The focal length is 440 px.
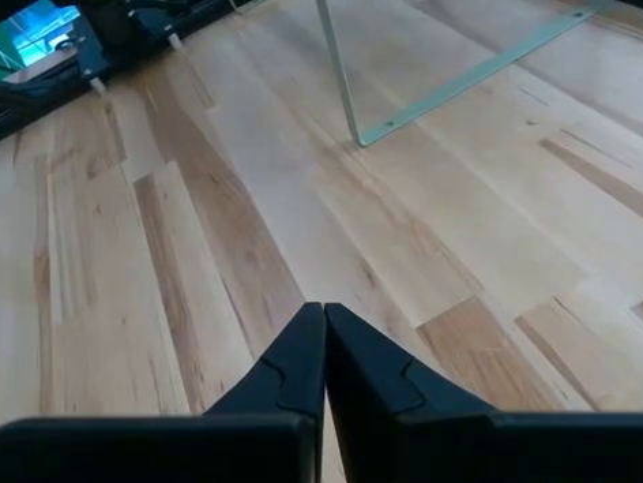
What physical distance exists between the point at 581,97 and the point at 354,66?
179mm

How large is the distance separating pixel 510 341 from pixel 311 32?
1.189 feet

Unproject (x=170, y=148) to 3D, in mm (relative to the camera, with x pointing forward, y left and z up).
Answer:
(399, 139, 86)

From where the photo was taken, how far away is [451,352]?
0.230 m

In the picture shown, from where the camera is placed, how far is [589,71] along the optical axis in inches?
12.55

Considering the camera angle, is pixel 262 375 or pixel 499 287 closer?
pixel 262 375

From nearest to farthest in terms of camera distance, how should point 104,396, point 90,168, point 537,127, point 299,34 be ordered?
1. point 104,396
2. point 537,127
3. point 90,168
4. point 299,34

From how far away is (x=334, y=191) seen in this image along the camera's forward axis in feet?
1.035

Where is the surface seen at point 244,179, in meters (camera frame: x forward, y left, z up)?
(0.347, 0.061, 0.049)

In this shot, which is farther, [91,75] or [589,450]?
[91,75]

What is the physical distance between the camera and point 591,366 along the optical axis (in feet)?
0.693

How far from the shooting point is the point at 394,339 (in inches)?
9.50

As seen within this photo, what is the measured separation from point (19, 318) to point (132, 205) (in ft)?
0.406

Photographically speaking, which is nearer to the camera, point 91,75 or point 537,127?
point 537,127

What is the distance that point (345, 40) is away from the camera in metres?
0.426

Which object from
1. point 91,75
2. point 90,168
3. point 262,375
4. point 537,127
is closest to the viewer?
point 262,375

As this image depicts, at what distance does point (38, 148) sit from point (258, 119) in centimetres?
27.2

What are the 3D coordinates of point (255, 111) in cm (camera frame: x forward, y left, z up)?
(39.8, 6.0, 11.8)

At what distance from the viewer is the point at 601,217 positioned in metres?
0.253

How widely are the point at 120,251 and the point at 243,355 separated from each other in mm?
149

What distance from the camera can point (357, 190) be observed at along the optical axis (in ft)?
1.018

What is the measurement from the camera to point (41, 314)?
0.317m

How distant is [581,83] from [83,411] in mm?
390
